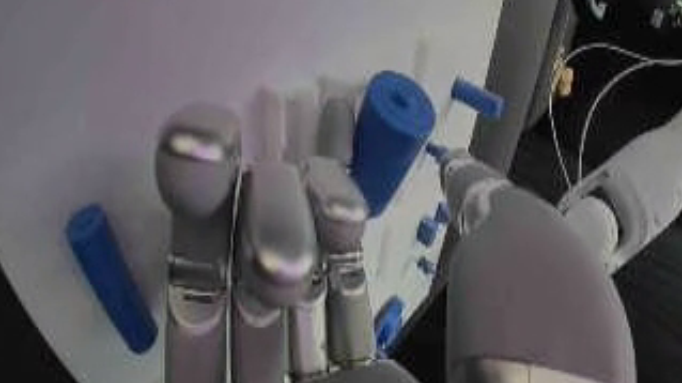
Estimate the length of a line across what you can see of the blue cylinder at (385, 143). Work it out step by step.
Physical size ≈ 3.0 cm
Edges: (356, 126), (412, 160)
Apparent size = √((412 - 356)² + (160 - 126)²) = 66 px
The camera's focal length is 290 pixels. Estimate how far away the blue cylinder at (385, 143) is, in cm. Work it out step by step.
Depth = focal length · physical size / apparent size = 290 · 3.0 / 66 = 13.2 cm
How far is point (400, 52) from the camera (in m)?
0.172
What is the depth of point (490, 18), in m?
0.269
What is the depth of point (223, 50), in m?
0.093
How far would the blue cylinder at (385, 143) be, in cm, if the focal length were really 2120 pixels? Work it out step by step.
Depth = focal length · physical size / apparent size = 2120 · 3.0 / 66 = 96.4 cm
